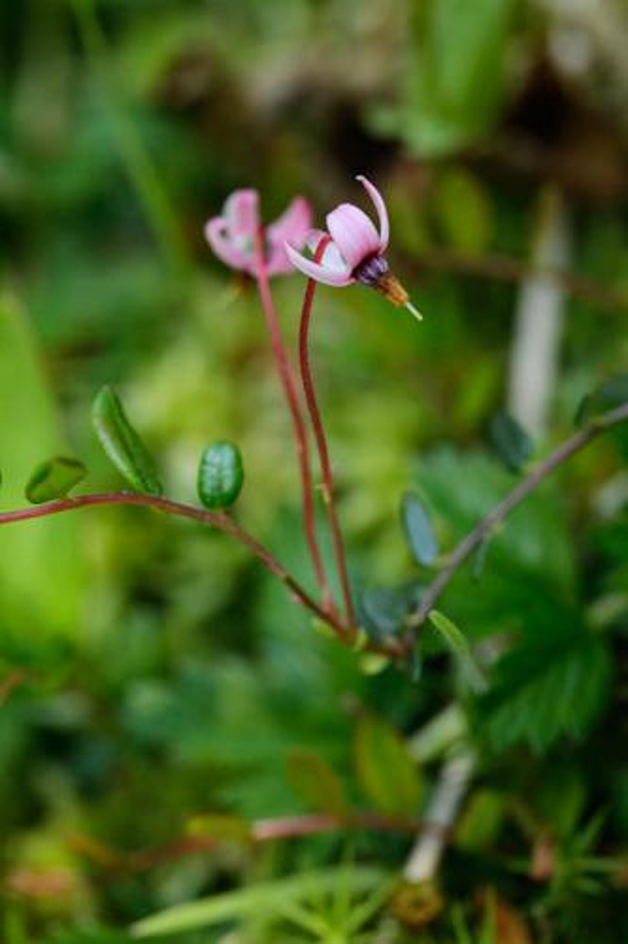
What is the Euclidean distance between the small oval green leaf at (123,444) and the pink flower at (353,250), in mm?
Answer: 23
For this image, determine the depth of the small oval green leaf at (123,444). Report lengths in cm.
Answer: 12.7
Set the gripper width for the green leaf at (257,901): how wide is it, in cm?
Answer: 0.3
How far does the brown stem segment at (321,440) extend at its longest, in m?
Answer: 0.029
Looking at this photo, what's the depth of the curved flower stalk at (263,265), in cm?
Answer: 13.8
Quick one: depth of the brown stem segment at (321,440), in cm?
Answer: 12.9
